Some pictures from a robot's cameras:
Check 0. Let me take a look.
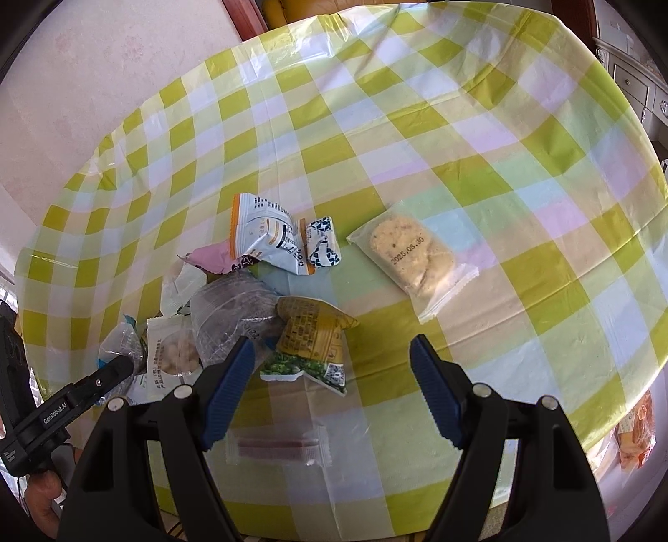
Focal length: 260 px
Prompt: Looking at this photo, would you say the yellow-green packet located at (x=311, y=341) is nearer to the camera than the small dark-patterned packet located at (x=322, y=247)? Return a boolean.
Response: true

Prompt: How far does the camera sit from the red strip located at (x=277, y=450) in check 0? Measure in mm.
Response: roughly 119 millimetres

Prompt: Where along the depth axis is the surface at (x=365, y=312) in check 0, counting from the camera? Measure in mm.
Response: roughly 162 millimetres

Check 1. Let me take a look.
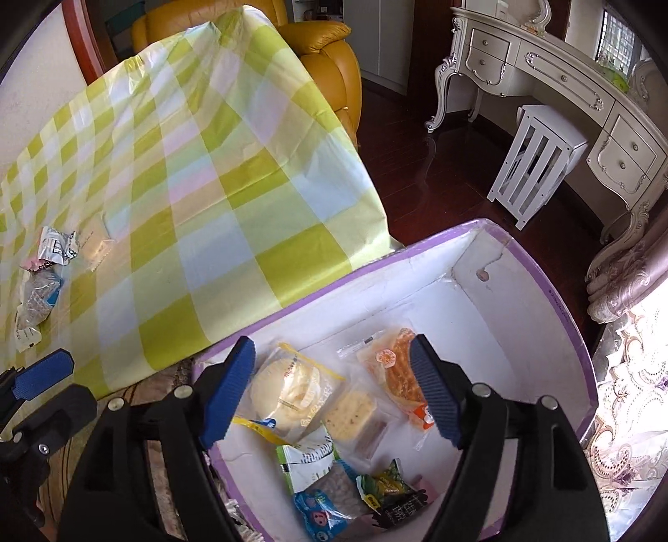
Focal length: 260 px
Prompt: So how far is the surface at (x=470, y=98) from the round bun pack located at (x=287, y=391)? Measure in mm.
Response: roughly 1836 millimetres

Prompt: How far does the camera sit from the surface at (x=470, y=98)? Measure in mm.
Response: roughly 1191 millimetres

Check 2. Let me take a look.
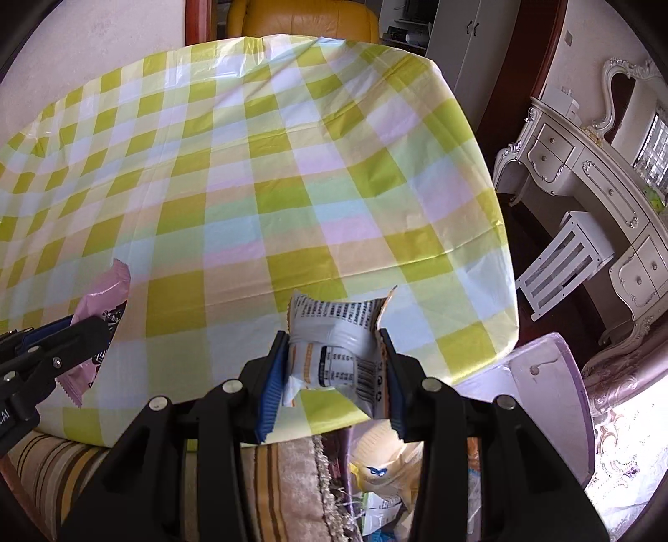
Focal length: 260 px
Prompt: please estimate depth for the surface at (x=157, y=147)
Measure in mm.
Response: roughly 315 millimetres

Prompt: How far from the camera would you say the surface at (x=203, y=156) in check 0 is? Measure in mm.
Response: roughly 354 millimetres

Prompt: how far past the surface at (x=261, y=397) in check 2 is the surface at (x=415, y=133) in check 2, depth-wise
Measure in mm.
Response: roughly 183 millimetres

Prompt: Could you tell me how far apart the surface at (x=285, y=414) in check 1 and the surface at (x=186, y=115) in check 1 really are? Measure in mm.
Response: roughly 410 millimetres

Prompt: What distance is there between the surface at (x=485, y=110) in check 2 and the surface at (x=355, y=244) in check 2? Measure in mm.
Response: roughly 1588 millimetres

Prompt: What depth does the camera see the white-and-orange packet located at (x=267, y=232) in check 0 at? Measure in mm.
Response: roughly 168 millimetres

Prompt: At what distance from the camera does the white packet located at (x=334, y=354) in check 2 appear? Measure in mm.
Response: roughly 95 millimetres

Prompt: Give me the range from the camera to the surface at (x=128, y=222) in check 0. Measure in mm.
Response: roughly 351 millimetres

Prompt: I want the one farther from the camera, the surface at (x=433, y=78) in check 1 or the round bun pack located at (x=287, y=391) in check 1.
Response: the surface at (x=433, y=78) in check 1

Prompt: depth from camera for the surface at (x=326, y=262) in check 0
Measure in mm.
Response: roughly 180 millimetres

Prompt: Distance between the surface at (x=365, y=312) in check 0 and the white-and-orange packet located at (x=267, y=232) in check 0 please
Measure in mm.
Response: roughly 83 millimetres

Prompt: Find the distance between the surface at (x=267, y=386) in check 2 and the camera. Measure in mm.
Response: roughly 80 millimetres

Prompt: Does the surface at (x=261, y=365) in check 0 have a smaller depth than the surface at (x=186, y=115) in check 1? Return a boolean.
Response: true

